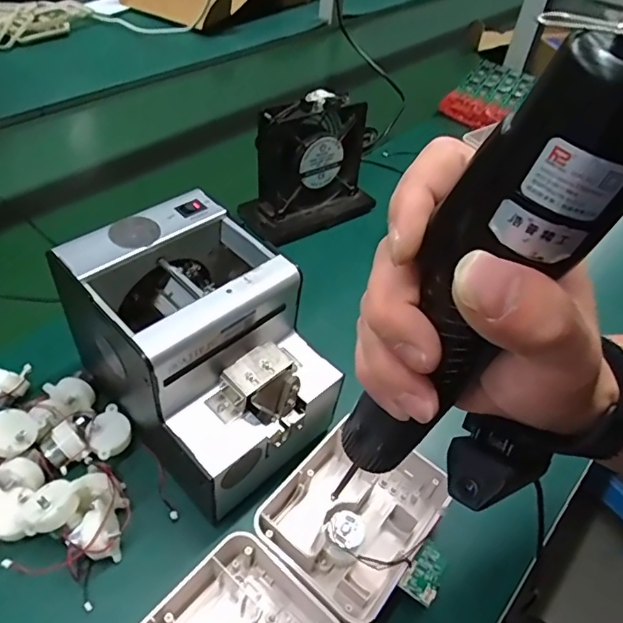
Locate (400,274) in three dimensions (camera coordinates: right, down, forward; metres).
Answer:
(0.031, -0.013, 0.180)

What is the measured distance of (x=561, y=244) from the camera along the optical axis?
0.140 m

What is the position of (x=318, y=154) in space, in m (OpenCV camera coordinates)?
(0.007, -0.174, 0.573)

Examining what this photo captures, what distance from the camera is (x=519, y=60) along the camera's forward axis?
988 mm

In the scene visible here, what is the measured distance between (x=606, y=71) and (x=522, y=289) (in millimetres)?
54

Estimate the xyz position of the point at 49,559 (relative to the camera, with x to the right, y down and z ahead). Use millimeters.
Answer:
(-177, 168, 352)

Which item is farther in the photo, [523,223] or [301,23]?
[301,23]

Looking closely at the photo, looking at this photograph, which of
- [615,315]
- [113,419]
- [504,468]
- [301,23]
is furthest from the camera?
[301,23]

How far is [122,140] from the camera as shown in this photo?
49.82 inches

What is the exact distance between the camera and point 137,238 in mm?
364

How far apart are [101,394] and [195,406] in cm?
12.0

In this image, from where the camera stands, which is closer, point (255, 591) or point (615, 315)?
point (255, 591)

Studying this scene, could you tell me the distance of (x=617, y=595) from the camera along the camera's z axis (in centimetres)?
107.2

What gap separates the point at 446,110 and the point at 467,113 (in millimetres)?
41

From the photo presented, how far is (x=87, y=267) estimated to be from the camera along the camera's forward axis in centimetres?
34.2

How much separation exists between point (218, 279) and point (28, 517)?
219 mm

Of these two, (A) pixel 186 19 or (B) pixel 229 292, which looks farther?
(A) pixel 186 19

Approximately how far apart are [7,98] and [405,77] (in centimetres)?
77.8

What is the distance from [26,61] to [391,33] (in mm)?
768

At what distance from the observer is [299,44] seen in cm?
116.0

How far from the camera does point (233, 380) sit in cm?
34.8

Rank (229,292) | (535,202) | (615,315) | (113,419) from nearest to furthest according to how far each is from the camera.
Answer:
1. (535,202)
2. (229,292)
3. (113,419)
4. (615,315)

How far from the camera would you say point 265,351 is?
0.365 metres
